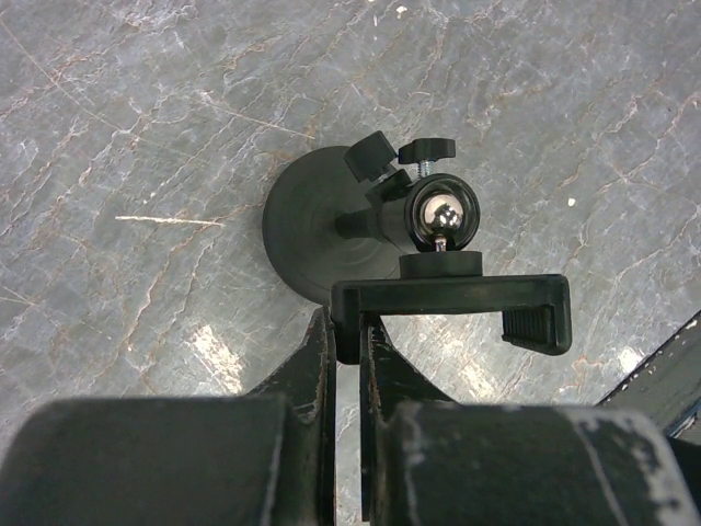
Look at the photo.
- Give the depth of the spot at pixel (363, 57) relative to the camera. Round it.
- Around 32 centimeters
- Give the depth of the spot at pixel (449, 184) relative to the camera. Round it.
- Around 14 centimeters
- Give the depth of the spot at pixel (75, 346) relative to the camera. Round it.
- Around 28 centimeters
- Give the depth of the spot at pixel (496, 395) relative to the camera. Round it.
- Around 34 centimeters
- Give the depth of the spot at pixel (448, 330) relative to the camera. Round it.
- Around 33 centimeters
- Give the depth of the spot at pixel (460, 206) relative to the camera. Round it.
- Around 14 centimeters
